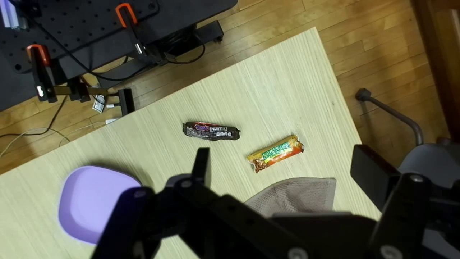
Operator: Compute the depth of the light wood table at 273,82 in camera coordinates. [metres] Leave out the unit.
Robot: 0.591
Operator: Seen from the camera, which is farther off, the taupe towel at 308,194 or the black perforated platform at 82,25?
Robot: taupe towel
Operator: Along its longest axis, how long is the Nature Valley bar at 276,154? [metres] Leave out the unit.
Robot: 0.121
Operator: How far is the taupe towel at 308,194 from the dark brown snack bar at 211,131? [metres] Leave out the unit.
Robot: 0.281
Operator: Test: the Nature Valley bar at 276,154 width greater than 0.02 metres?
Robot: yes
